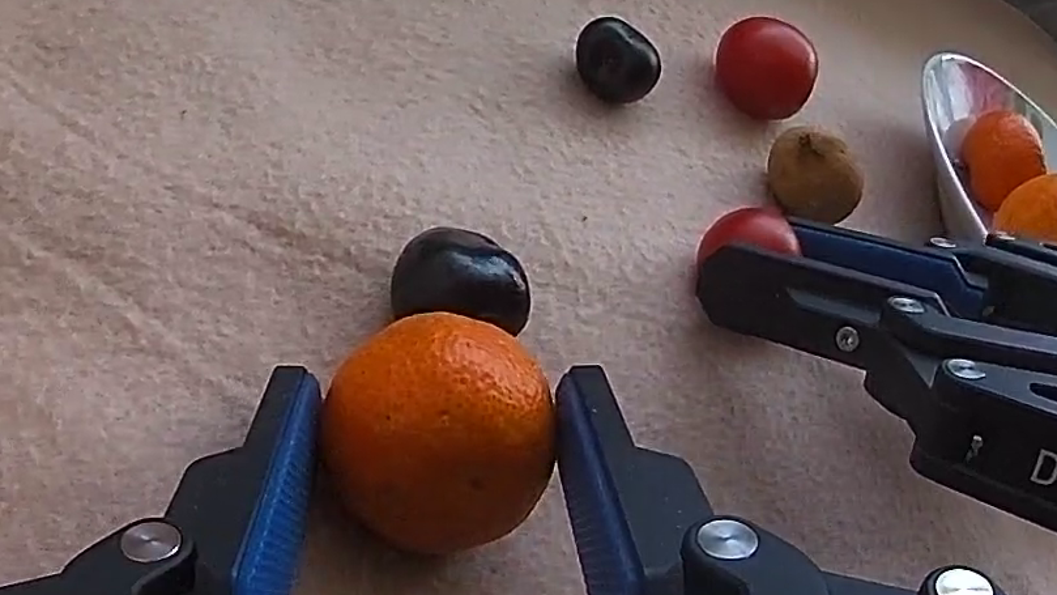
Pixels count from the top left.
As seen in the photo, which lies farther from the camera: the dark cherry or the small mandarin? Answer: The dark cherry
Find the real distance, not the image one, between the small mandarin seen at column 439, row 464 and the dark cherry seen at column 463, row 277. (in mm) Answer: 40mm
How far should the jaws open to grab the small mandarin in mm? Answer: 33mm
